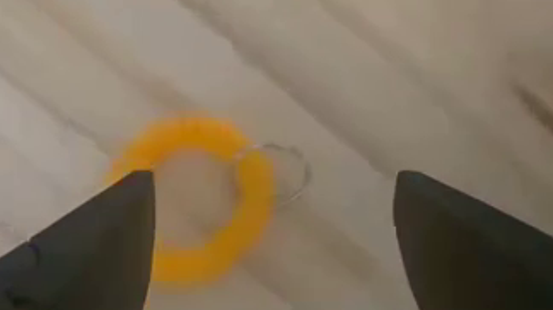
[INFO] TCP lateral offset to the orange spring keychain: left: 1 inch
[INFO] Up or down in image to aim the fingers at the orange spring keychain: down
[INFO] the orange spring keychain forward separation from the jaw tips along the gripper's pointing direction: 2 inches
